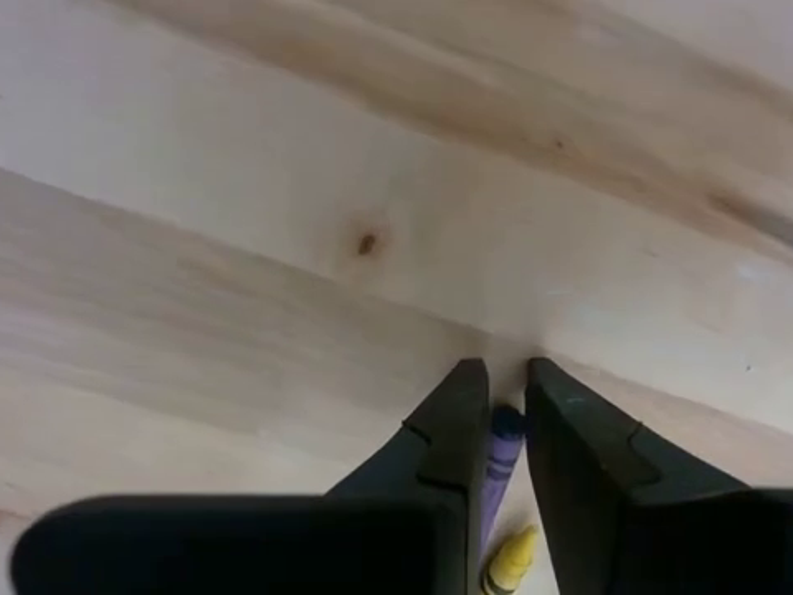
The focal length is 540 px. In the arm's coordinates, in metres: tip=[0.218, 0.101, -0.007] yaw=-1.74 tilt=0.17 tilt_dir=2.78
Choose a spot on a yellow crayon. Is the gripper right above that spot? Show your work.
Yellow crayon: at (511, 561)
Going straight down, the gripper lands at: (517, 379)
Gap right in the picture ≈ 0.001 m
Gap up in the picture ≈ -0.051 m
Picture right, in the arm's axes = (cos(yaw), sin(yaw)) = (cos(-1.74), sin(-1.74)) = (-0.168, -0.986)
Picture up, in the arm's axes = (-sin(yaw), cos(yaw)) = (0.986, -0.168)
Move = gap right * picture right + gap up * picture up = 0.001 * (-0.168, -0.986) + (-0.051) * (0.986, -0.168) = (-0.050, 0.008) m
Target = tip + move = (0.218, 0.101) + (-0.050, 0.008) = (0.168, 0.109) m
Distance to move = sqrt((-0.050)^2 + 0.008^2) = 0.051 m
Lined up (within 0.02 m)? 0.051 >= 0.02, so no
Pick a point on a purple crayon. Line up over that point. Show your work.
Purple crayon: at (503, 445)
Going straight down, the gripper lands at: (517, 379)
Gap right in the picture ≈ -0.003 m
Gap up in the picture ≈ -0.013 m
Picture right, in the arm's axes = (cos(yaw), sin(yaw)) = (cos(-1.74), sin(-1.74)) = (-0.168, -0.986)
Picture up, in the arm's axes = (-sin(yaw), cos(yaw)) = (0.986, -0.168)
Move = gap right * picture right + gap up * picture up = -0.003 * (-0.168, -0.986) + (-0.013) * (0.986, -0.168) = (-0.012, 0.005) m
Target = tip + move = (0.218, 0.101) + (-0.012, 0.005) = (0.206, 0.106) m
Distance to move = sqrt((-0.012)^2 + 0.005^2) = 0.013 m
Lined up before moving (within 0.02 m)? 0.013 < 0.02, so yes
